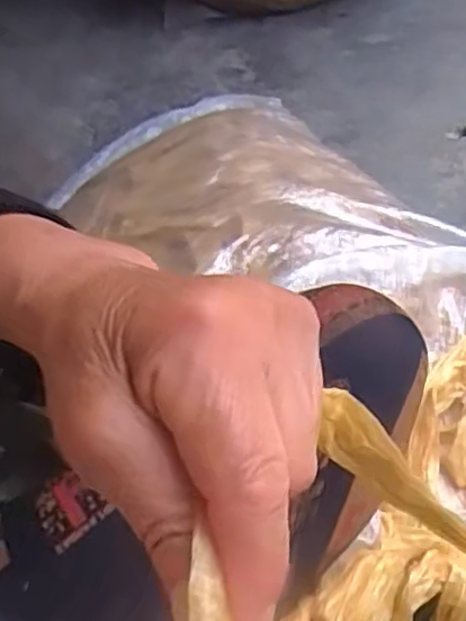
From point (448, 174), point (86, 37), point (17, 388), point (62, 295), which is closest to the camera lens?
point (62, 295)

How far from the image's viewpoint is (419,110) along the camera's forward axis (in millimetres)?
1095

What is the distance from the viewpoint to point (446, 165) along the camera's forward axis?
39.34 inches

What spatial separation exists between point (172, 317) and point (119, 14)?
4.599 feet

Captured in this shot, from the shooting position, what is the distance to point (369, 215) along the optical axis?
32.00 inches

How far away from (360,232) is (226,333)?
608mm

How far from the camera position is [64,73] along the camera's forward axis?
4.427ft

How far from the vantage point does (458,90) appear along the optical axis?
111.7 cm

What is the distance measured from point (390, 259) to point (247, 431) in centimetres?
56.9

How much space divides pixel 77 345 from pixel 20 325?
0.047 m

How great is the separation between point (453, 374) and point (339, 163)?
1.171 ft

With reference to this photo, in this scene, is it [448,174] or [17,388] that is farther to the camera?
[448,174]

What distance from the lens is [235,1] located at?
1.338m

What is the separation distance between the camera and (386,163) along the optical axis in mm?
1020

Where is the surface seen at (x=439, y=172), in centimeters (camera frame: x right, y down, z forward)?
(29.5, -19.7, 99.6)

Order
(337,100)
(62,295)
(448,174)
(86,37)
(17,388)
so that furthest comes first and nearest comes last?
(86,37)
(337,100)
(448,174)
(17,388)
(62,295)

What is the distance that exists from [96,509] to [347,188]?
56.5 cm

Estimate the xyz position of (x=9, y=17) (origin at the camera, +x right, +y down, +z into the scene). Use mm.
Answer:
(-478, -642, 1665)

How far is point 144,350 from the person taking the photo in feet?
0.602

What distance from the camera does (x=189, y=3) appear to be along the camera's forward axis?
54.60 inches

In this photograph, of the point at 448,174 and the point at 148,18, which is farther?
the point at 148,18

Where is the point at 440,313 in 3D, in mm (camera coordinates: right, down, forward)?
(219, 3, 735)
